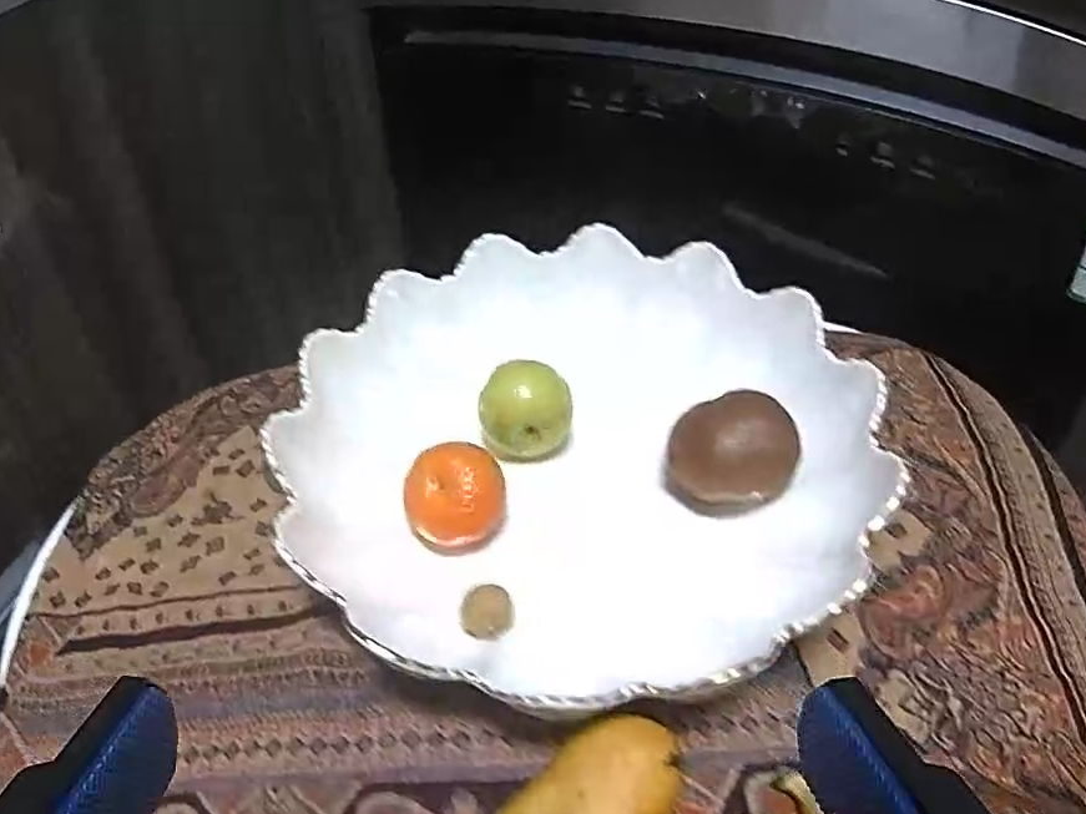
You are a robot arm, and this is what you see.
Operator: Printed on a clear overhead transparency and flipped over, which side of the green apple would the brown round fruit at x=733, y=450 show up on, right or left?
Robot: left
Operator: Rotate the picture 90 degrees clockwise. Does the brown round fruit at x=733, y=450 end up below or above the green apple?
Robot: below
